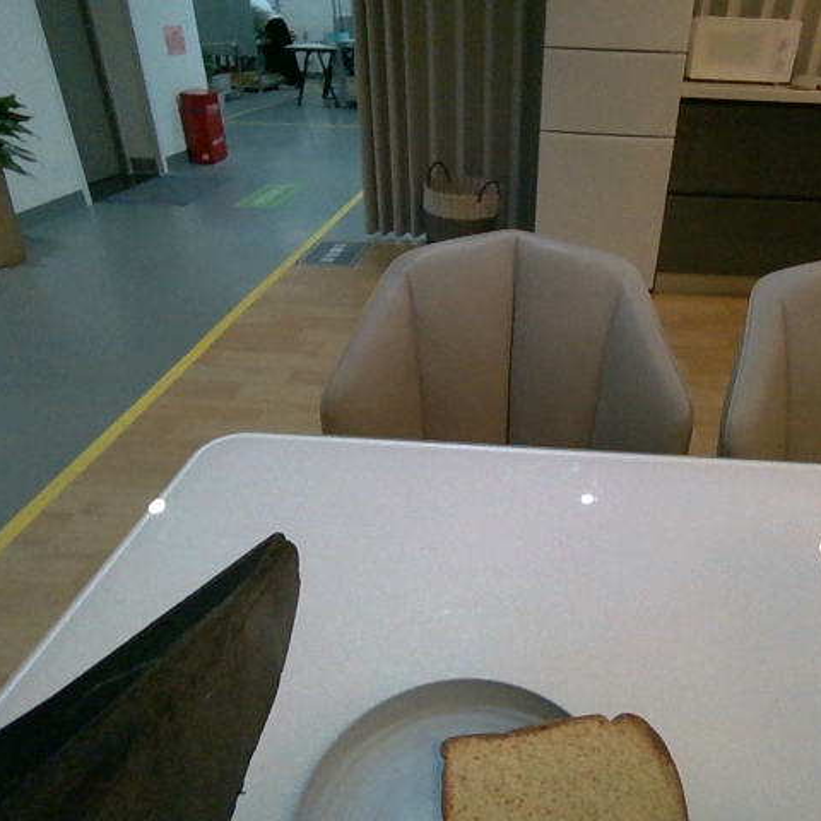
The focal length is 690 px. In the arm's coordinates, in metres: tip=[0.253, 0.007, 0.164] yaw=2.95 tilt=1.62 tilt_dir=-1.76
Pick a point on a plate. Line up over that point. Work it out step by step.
Plate: pixel (368, 753)
Going straight down, the gripper lands: below the image
Gap right in the image ≈ -0.090 m
Gap up in the image ≈ 0.207 m
Image right, in the arm's axes = (cos(yaw), sin(yaw)) = (cos(2.95), sin(2.95)) = (-0.982, 0.190)
Image up, in the arm's axes = (-sin(yaw), cos(yaw)) = (-0.190, -0.982)
Move = gap right × image right + gap up × image up = -0.090 × (-0.982, 0.190) + 0.207 × (-0.190, -0.982) = (0.049, -0.220) m
Goal = tip + move = (0.253, 0.007) + (0.049, -0.220) = (0.302, -0.213) m
Length of the move = √(0.049² + (-0.220)²) = 0.225 m
Lined up to begin with (within 0.02 m)? 0.225 ≥ 0.02, so no
